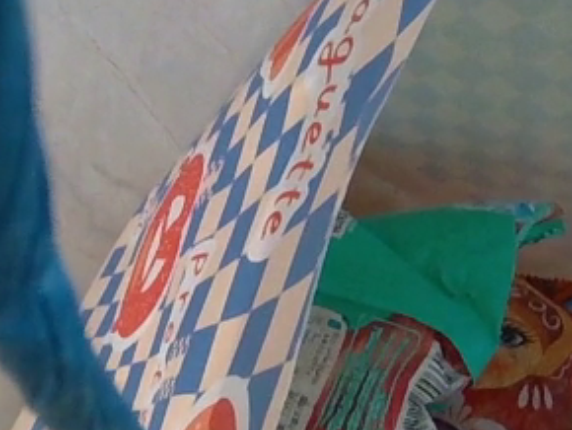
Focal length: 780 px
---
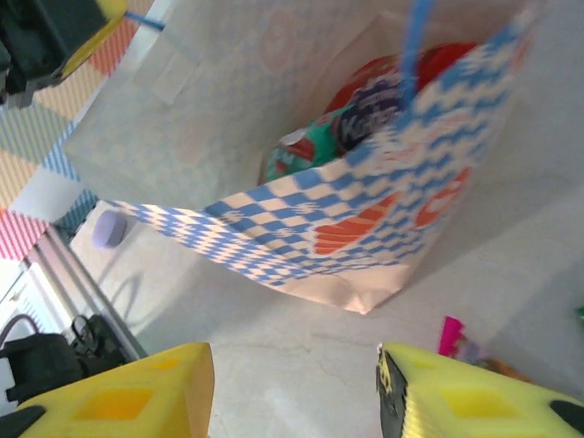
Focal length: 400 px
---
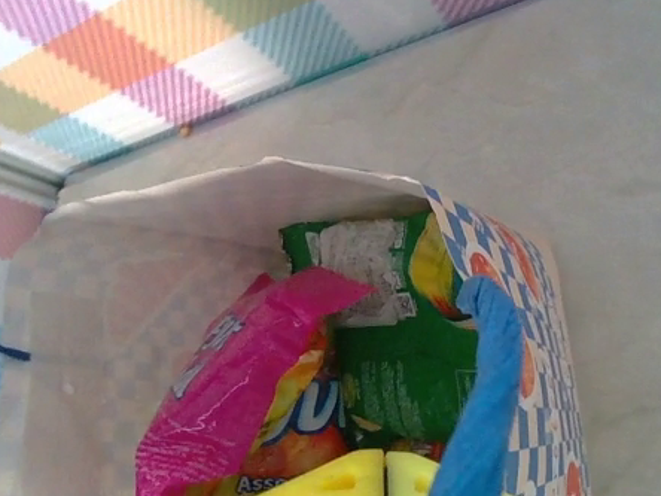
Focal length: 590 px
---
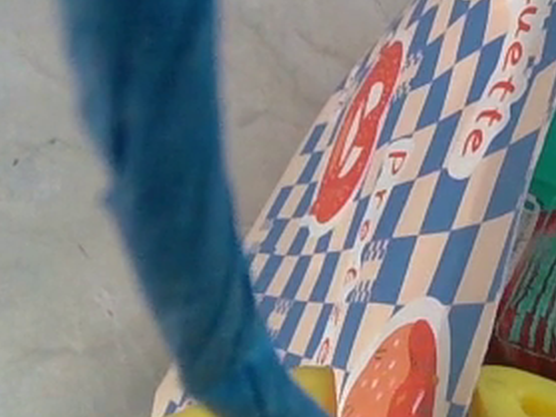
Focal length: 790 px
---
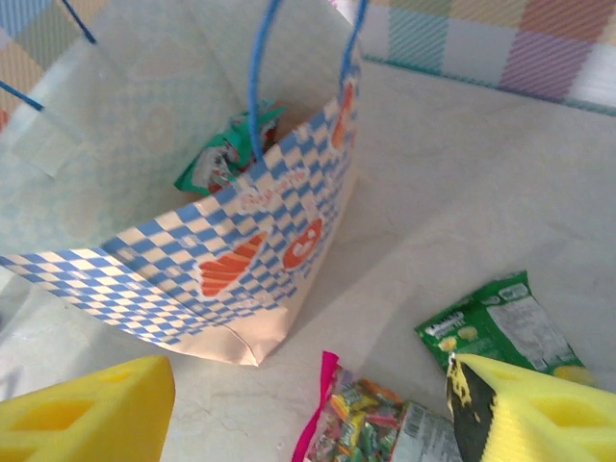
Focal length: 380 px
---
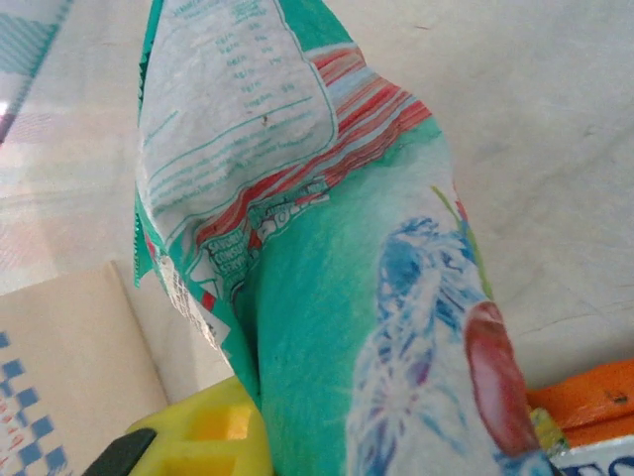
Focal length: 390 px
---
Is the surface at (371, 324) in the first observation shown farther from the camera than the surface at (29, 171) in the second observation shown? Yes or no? No.
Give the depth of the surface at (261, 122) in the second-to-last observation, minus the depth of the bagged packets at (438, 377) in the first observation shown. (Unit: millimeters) 178
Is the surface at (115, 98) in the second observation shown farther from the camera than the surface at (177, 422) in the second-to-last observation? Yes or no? No.
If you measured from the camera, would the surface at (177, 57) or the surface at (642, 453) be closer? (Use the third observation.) surface at (642, 453)
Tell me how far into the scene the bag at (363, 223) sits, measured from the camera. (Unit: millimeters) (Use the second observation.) 224
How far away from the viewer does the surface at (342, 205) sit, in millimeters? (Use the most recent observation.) 65
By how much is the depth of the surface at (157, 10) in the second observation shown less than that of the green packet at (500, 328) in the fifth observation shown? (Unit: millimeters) 96
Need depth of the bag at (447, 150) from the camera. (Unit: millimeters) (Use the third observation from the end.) 124
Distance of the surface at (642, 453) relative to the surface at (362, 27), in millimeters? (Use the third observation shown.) 428
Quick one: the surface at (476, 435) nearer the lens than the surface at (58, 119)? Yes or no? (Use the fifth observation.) Yes.
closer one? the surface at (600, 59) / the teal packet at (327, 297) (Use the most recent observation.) teal packet at (327, 297)
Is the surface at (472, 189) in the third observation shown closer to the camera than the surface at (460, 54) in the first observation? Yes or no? No.
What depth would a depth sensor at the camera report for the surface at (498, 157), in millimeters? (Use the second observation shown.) 395
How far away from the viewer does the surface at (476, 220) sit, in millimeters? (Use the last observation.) 169
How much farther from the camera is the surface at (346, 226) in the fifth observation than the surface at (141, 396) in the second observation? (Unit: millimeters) 414
